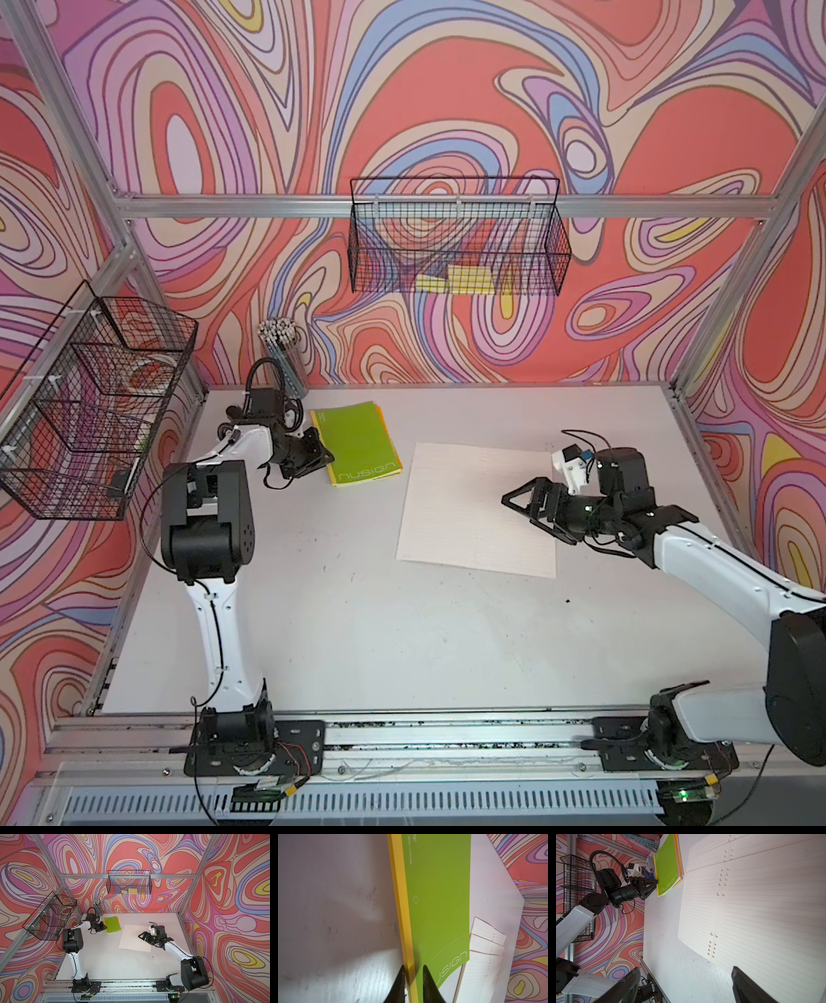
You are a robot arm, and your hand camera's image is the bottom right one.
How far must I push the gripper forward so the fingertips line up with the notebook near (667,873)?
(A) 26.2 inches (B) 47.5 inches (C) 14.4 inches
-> C
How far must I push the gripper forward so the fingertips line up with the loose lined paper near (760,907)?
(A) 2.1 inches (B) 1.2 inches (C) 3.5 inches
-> C
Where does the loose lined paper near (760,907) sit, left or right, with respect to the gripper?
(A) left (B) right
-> B
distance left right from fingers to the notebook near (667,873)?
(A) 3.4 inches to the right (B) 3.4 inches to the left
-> B
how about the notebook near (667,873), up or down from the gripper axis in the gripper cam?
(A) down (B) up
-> B
